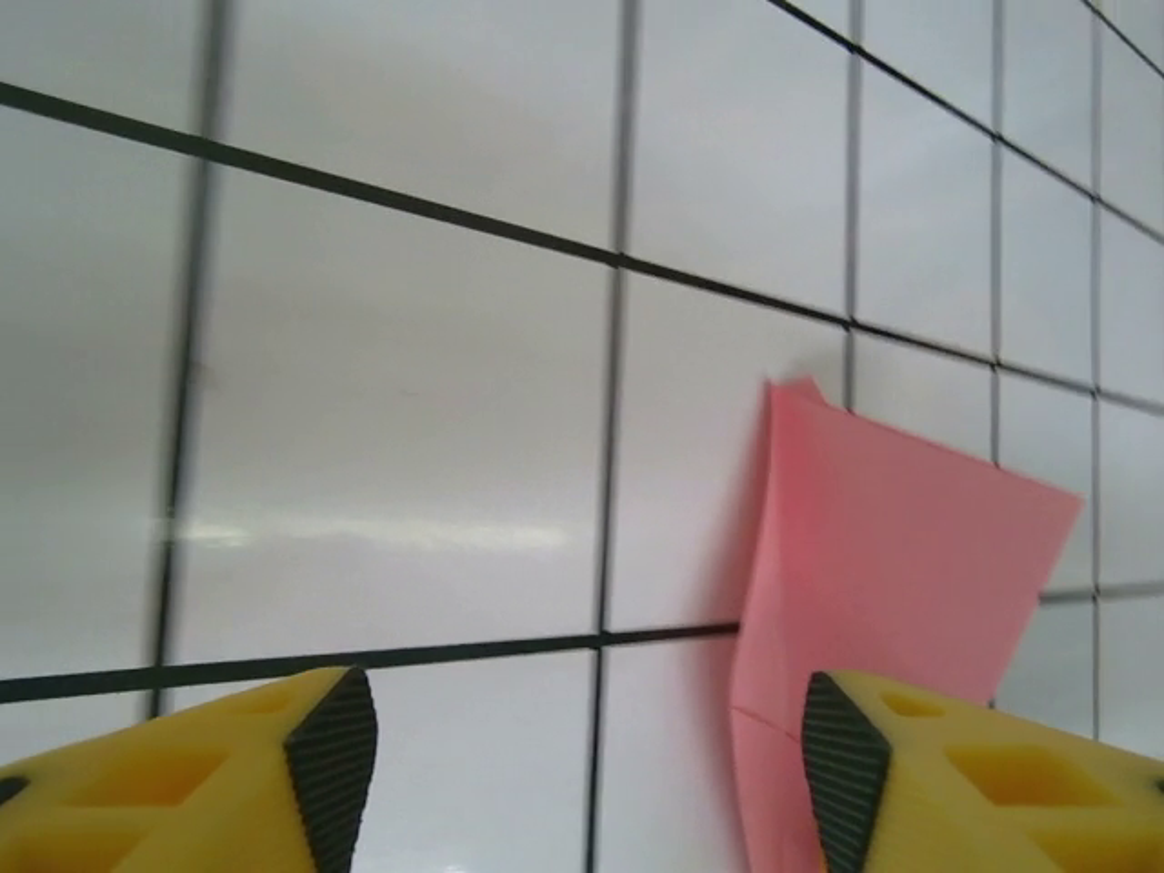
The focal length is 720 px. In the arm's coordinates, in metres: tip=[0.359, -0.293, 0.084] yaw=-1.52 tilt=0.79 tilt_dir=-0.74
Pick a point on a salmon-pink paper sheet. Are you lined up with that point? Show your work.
Salmon-pink paper sheet: at (906, 555)
Where the gripper would land if it went straight down: (385, 617)
Offset right in the image ~ 0.156 m
Offset up in the image ~ 0.007 m
Image right, in the arm's axes = (cos(yaw), sin(yaw)) = (cos(-1.52), sin(-1.52)) = (0.051, -0.999)
Image up, in the arm's axes = (-sin(yaw), cos(yaw)) = (0.999, 0.051)
Move = offset right * image right + offset up * image up = 0.156 * (0.051, -0.999) + 0.007 * (0.999, 0.051) = (0.015, -0.155) m
Target = tip + move = (0.359, -0.293) + (0.015, -0.155) = (0.374, -0.448) m
Length of the move = sqrt(0.015**2 + (-0.155)**2) = 0.156 m
Lined up (within 0.02 m)? 0.156 >= 0.02, so no
